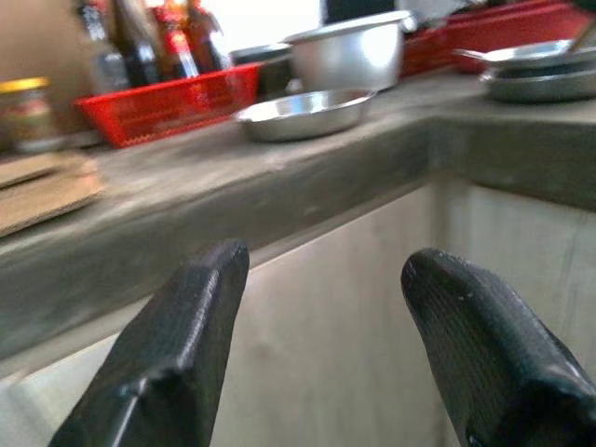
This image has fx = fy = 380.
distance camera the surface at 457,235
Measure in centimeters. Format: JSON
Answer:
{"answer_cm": 53.3}
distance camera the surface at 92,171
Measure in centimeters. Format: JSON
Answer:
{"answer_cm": 43.9}
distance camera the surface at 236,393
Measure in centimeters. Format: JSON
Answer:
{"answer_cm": 42.8}
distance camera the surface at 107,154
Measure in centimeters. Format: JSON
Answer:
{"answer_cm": 59.1}
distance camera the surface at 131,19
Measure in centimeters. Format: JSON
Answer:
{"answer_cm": 61.4}
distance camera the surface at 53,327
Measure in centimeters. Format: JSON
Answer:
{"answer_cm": 30.1}
